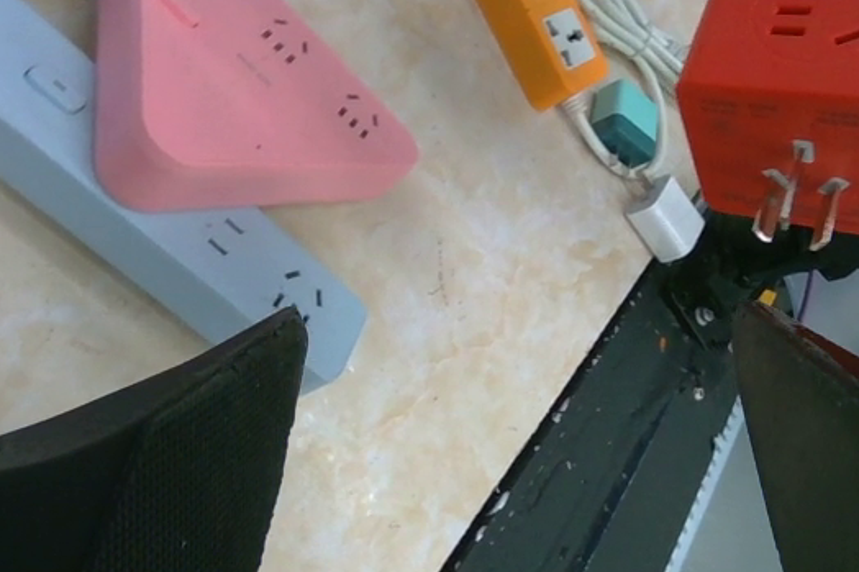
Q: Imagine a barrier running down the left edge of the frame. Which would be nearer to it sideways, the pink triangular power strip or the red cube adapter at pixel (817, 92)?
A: the pink triangular power strip
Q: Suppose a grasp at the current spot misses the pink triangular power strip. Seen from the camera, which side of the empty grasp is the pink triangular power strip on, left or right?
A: left
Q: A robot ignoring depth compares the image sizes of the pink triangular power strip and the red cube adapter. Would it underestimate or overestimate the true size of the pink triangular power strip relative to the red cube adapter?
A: underestimate
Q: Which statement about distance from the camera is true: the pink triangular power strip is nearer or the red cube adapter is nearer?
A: the red cube adapter is nearer
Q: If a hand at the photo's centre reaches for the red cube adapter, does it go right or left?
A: right
